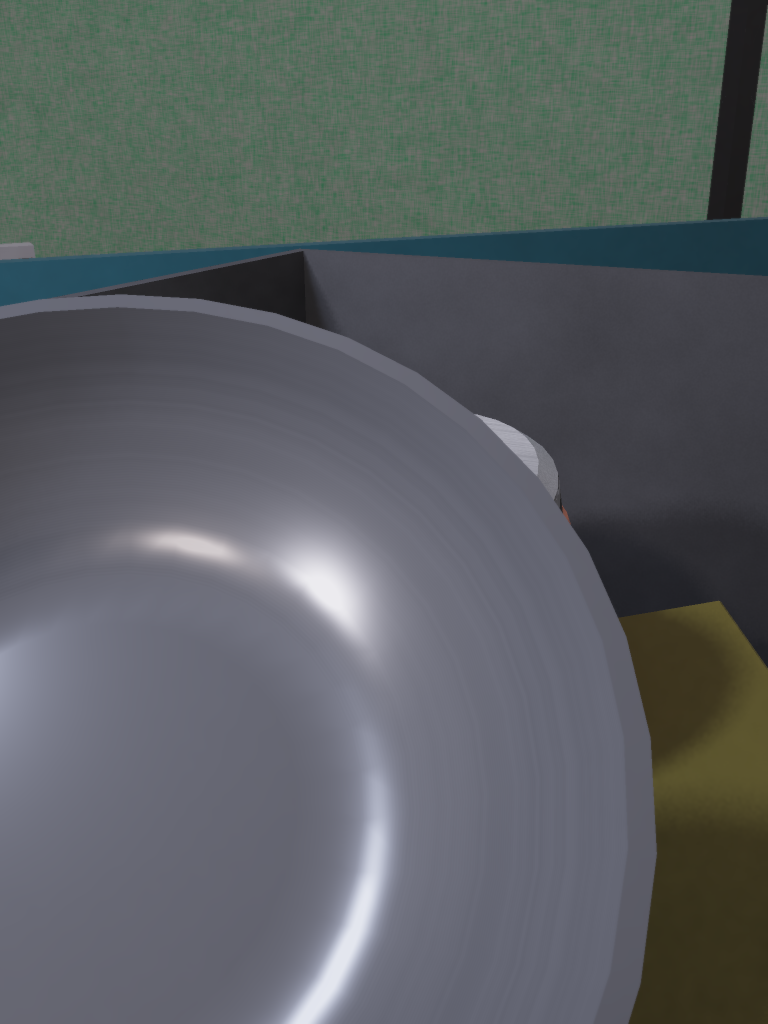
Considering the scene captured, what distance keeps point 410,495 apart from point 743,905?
100 mm

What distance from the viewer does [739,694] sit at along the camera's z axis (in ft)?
0.790

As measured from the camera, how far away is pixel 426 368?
1.271ft

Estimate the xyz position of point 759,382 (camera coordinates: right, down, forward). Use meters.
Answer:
(0.129, -0.044, 0.328)

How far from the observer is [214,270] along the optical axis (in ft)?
1.141

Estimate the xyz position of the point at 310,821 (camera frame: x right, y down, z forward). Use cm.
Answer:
(-1.0, 4.4, 13.5)

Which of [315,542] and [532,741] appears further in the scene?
[315,542]

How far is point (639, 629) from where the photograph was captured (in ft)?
0.941

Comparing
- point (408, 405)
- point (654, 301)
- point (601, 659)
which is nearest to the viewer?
point (601, 659)

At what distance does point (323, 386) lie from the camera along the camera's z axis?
0.492 feet

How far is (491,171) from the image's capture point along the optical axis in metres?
3.481

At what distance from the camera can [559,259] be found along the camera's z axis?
0.907 m

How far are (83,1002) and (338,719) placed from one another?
1.94 inches

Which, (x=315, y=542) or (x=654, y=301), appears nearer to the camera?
(x=315, y=542)

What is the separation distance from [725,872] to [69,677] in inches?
4.96

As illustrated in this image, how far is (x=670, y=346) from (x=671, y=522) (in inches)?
2.61

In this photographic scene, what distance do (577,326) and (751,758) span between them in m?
0.185

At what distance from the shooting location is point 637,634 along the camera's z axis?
0.931 ft

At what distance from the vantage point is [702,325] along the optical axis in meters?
0.331

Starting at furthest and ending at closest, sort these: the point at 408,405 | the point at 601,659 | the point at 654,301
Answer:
1. the point at 654,301
2. the point at 408,405
3. the point at 601,659

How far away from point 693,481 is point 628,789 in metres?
0.263

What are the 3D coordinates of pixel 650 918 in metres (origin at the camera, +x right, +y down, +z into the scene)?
(0.049, 0.074, 0.175)
